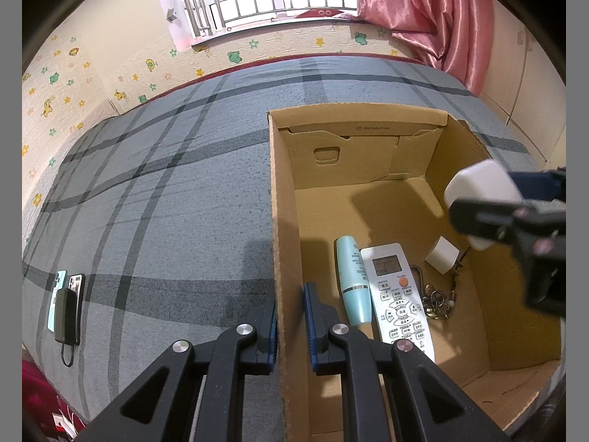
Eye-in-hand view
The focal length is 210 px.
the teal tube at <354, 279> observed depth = 179 mm
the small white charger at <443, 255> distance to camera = 174 mm
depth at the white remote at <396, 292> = 171 mm
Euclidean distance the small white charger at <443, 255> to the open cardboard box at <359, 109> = 173 mm
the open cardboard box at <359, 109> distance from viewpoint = 176 mm
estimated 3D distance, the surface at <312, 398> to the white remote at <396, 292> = 126 mm
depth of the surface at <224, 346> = 67 mm
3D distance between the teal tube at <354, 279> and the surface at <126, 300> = 303 mm
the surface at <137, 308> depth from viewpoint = 217 mm
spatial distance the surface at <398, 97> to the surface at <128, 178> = 712 mm
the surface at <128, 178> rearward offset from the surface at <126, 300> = 163 mm
